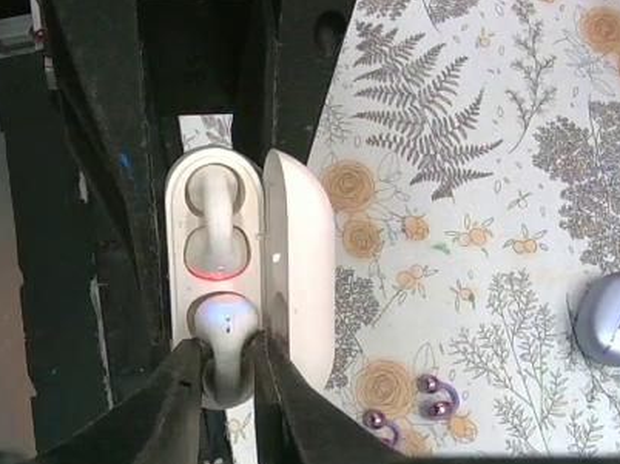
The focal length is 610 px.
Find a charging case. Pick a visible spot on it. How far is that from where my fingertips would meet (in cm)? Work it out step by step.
Where the fingertips would meet: pixel (227, 350), depth ≈ 14.9 cm
Charging case: pixel (283, 211), depth ≈ 13.6 cm
Ahead = object depth - fingertip depth = 13.6 - 14.9 = -1.3 cm
Right of the fingertips ≈ 1.2 cm
Down from the fingertips ≈ -3.3 cm
Distance = √(ahead² + right² + down²) = √((-1.3)² + 1.2² + (-3.3)²) = 3.7 cm
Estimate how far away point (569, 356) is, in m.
0.406
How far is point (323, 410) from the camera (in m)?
0.097
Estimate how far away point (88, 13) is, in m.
0.130
